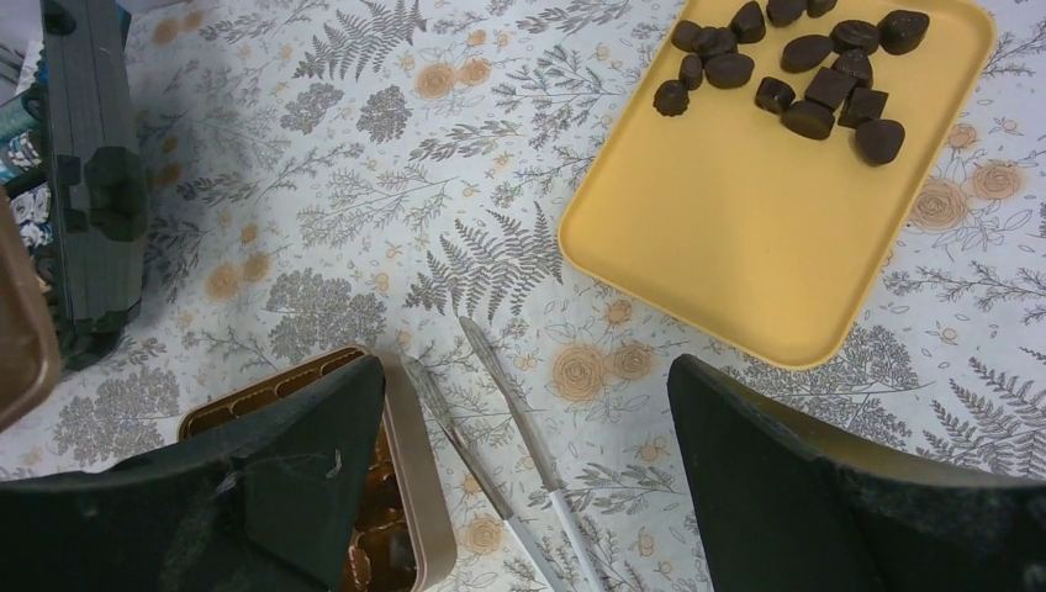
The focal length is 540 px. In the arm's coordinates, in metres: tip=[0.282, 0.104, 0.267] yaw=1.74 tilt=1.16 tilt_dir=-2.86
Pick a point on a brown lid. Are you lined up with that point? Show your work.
Brown lid: pixel (31, 363)
Where the gripper would land if lowered vertically: (624, 417)
Offset right in the picture ≈ -0.322 m
Offset up in the picture ≈ 0.028 m
Picture right, in the arm's axes = (cos(yaw), sin(yaw)) = (cos(1.74), sin(1.74)) = (-0.168, 0.986)
Picture up, in the arm's axes = (-sin(yaw), cos(yaw)) = (-0.986, -0.168)
Move = offset right × picture right + offset up × picture up = -0.322 × (-0.168, 0.986) + 0.028 × (-0.986, -0.168) = (0.026, -0.322) m
Goal = tip + move = (0.282, 0.104) + (0.026, -0.322) = (0.308, -0.218) m
Distance to move = √(0.026² + (-0.322)²) = 0.323 m
Lined up (within 0.02 m)? 0.323 ≥ 0.02, so no
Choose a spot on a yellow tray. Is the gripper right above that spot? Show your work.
Yellow tray: pixel (735, 218)
Where the gripper would land if lowered vertically: (624, 417)
Offset right in the picture ≈ 0.093 m
Offset up in the picture ≈ 0.145 m
Picture right, in the arm's axes = (cos(yaw), sin(yaw)) = (cos(1.74), sin(1.74)) = (-0.168, 0.986)
Picture up, in the arm's axes = (-sin(yaw), cos(yaw)) = (-0.986, -0.168)
Move = offset right × picture right + offset up × picture up = 0.093 × (-0.168, 0.986) + 0.145 × (-0.986, -0.168) = (-0.159, 0.067) m
Goal = tip + move = (0.282, 0.104) + (-0.159, 0.067) = (0.123, 0.171) m
Distance to move = √((-0.159)² + 0.067²) = 0.173 m
Lined up (within 0.02 m)? 0.173 ≥ 0.02, so no
